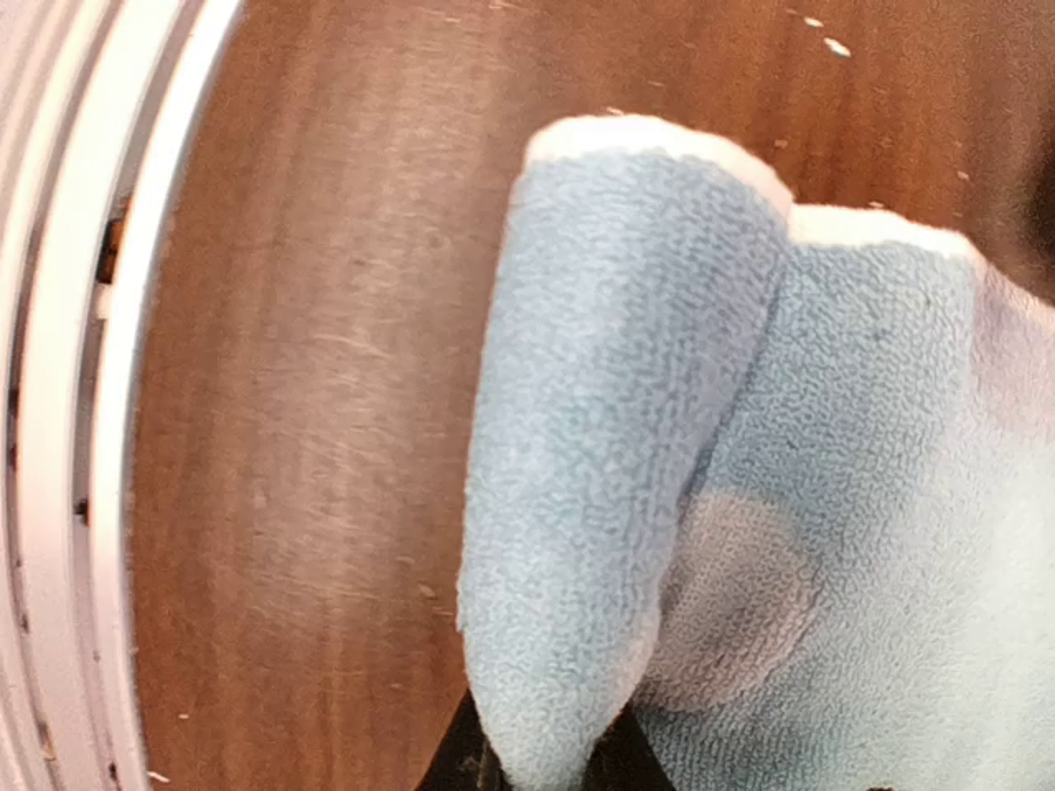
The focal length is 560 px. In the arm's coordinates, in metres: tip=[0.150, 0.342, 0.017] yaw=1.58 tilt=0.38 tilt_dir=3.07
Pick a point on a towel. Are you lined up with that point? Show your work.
Towel: at (760, 506)
Spot straight below the gripper: (543, 673)
Error right in the image ~ 0.037 m
Error up in the image ~ 0.034 m
Image right, in the arm's axes = (cos(yaw), sin(yaw)) = (cos(1.58), sin(1.58)) = (-0.009, 1.000)
Image up, in the arm's axes = (-sin(yaw), cos(yaw)) = (-1.000, -0.009)
Move = error right * image right + error up * image up = 0.037 * (-0.009, 1.000) + 0.034 * (-1.000, -0.009) = (-0.034, 0.037) m
Target = tip + move = (0.150, 0.342) + (-0.034, 0.037) = (0.116, 0.379) m
Distance to move = sqrt((-0.034)**2 + 0.037**2) = 0.050 m
Lined up (within 0.02 m)? 0.050 >= 0.02, so no
